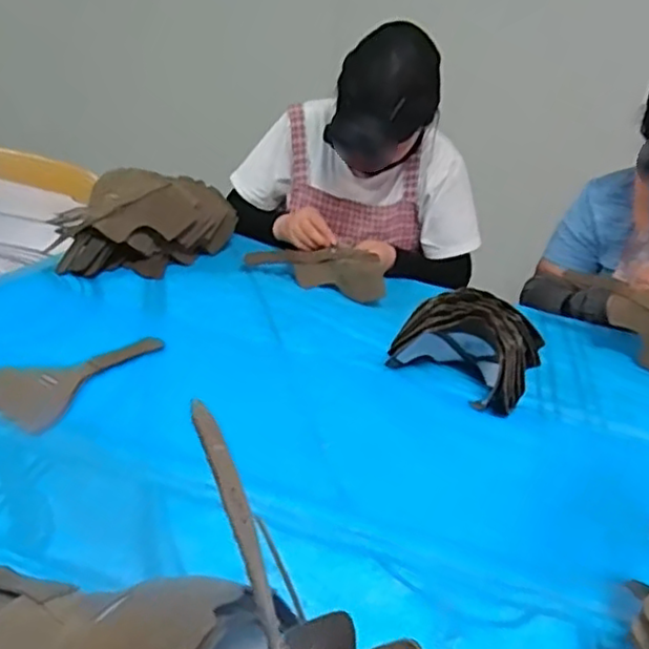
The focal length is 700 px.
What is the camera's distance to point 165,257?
101.6 cm

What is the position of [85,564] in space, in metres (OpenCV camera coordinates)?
(-0.168, 0.168, 0.488)

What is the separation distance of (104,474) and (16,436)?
3.85 inches

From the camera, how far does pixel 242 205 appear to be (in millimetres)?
1316

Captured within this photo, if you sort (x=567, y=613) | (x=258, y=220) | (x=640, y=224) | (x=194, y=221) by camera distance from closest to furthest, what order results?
(x=567, y=613) → (x=194, y=221) → (x=640, y=224) → (x=258, y=220)

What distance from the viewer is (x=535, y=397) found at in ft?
2.699

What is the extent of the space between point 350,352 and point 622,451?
32.5cm

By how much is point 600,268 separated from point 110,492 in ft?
3.118

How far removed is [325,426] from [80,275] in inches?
17.17

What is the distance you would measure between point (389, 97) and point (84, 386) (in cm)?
64.5

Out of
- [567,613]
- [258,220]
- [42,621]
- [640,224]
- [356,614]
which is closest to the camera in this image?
[42,621]

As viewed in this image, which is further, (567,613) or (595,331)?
(595,331)

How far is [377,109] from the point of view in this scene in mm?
1061

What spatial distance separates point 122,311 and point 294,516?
410 mm

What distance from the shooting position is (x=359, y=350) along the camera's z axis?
87.1 cm

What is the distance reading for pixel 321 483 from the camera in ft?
1.962

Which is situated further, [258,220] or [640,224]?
[258,220]

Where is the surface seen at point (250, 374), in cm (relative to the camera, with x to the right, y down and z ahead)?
(-8.1, 5.5, 76.1)

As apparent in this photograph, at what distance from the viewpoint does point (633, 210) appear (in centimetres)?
117.5

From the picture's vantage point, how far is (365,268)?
100.4cm

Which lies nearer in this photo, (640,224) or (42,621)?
(42,621)

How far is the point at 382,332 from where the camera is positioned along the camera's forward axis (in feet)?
3.125

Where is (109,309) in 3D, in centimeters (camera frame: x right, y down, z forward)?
(-26.2, -1.9, 84.9)
